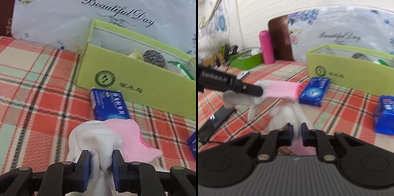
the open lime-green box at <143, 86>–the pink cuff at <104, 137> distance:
21.9 centimeters
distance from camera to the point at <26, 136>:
24.4 centimeters
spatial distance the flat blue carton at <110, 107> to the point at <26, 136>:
13.8 centimeters
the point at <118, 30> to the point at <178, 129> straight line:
26.1 centimeters
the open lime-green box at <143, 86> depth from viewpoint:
35.1 centimeters
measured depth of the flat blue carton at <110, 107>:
31.4 centimeters
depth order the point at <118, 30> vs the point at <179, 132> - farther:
the point at <118, 30>
